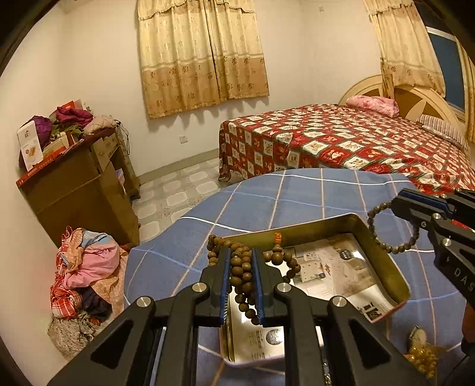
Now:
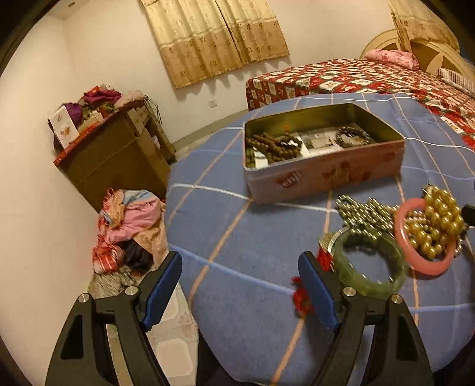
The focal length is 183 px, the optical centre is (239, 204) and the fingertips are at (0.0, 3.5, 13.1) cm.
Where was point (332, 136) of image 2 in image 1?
[323, 259]
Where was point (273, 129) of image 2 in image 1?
[251, 239]
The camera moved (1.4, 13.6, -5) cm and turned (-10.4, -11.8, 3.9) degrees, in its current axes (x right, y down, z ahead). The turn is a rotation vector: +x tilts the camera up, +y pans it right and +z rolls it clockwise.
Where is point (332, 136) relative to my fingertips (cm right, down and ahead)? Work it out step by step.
Match in image 1: (323, 259)
Lens distortion: too large to triangulate
Depth by eye ≈ 25.6 cm
Right of the camera ≈ 15.1 cm
Down from the camera ≈ -11.1 cm
From the fingertips = (right, down, depth) - fingertips = (15.1, -11.1, 25.6) - (0.0, 3.5, 13.1) = (15.1, -14.6, 12.5) cm
Is that point where the fingertips would close? no
